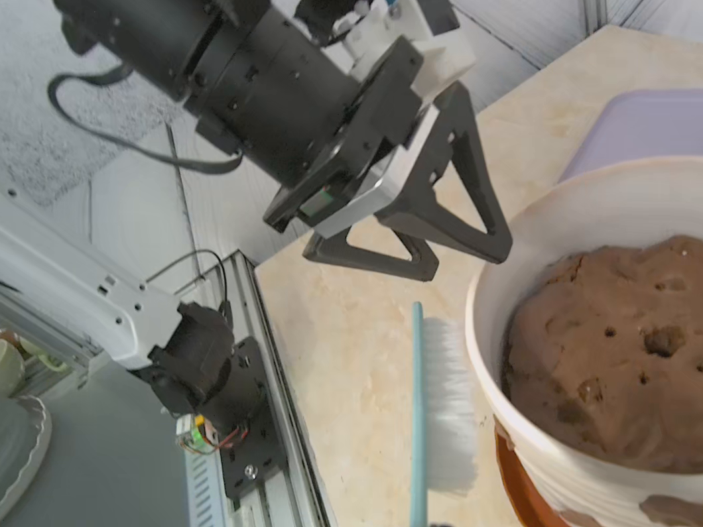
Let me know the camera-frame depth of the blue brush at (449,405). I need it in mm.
roughly 108 millimetres
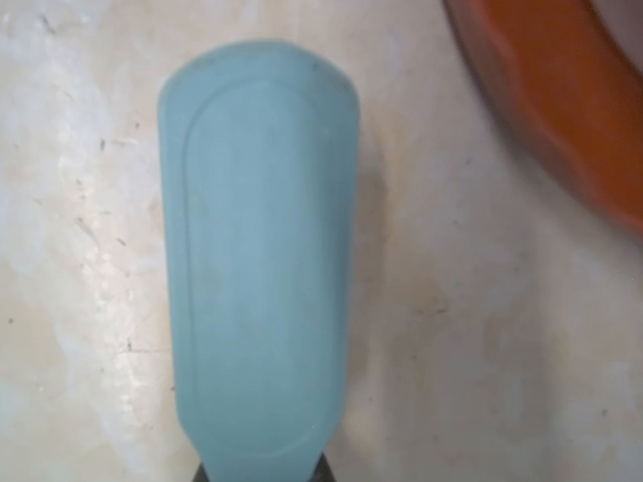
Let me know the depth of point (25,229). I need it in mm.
roughly 86 millimetres
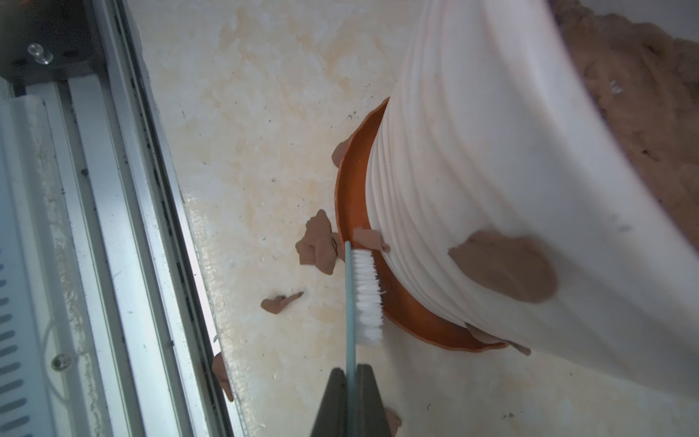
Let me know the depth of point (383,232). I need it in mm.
roughly 155 millimetres
